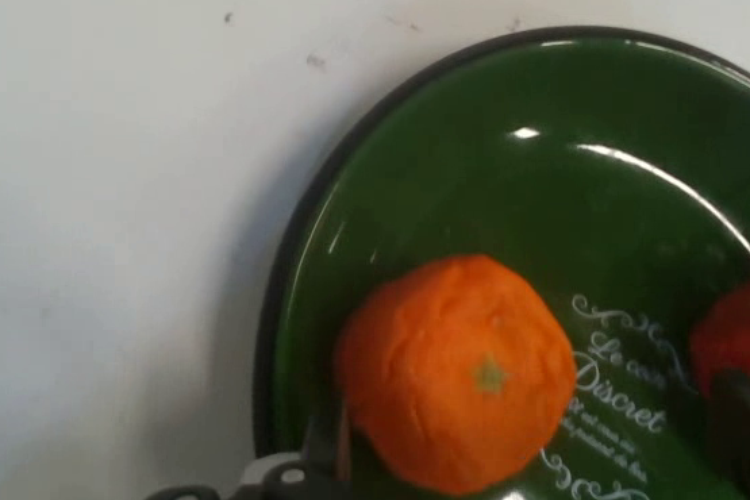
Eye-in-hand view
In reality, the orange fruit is 6 cm wide.
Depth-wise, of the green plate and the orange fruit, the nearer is the orange fruit.
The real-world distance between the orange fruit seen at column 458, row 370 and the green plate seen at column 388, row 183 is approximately 7 cm.
